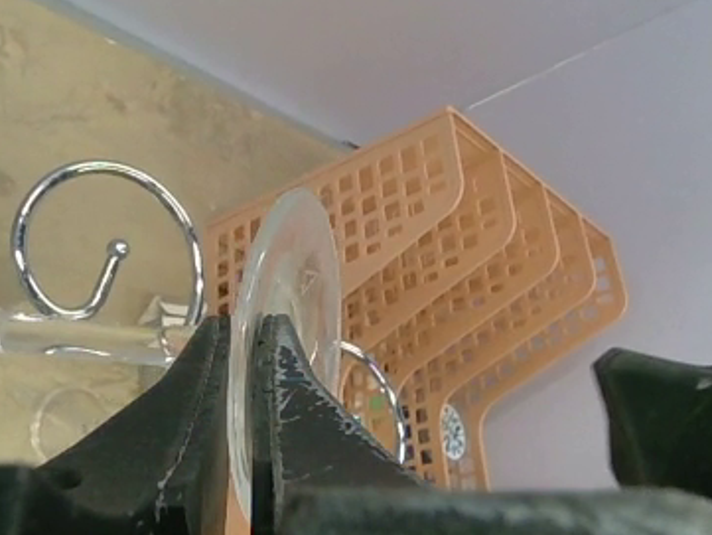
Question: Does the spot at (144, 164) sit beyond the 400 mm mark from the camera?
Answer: Yes

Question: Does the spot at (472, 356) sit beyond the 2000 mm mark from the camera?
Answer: No

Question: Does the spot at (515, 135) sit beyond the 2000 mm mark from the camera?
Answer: No

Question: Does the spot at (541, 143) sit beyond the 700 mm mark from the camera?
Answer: Yes

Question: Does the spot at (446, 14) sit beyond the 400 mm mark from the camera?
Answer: Yes

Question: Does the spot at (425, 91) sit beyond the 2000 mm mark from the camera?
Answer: No

